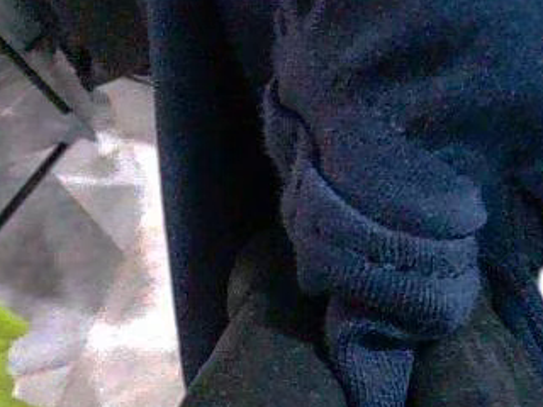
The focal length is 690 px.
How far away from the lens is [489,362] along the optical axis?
61 millimetres

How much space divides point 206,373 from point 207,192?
0.173 ft

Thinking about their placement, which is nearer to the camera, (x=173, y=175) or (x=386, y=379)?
(x=386, y=379)

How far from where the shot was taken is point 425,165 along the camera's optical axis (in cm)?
6.1

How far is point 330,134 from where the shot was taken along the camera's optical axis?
0.213 ft

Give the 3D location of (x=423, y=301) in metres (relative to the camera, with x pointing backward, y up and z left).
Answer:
(-0.062, -0.009, -0.014)

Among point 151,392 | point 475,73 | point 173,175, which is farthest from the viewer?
point 151,392

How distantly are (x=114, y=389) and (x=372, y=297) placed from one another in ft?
3.067

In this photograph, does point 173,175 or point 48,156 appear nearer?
point 173,175

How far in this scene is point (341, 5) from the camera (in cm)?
6.4

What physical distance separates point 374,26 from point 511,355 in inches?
1.28

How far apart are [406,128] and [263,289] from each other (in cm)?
2.2

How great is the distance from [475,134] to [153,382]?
915 mm

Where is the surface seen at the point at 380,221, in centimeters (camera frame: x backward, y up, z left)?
(-6.2, -0.2, -1.0)

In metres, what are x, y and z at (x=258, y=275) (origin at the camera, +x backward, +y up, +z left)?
(-0.074, -0.008, 0.001)

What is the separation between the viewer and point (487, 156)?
65 mm

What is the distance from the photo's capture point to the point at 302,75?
69 millimetres

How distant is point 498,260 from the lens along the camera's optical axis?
80mm

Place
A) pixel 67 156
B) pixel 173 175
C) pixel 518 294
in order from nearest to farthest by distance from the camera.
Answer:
pixel 518 294, pixel 173 175, pixel 67 156

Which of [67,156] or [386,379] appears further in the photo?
[67,156]

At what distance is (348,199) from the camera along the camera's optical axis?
0.205 ft

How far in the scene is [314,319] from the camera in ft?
0.214
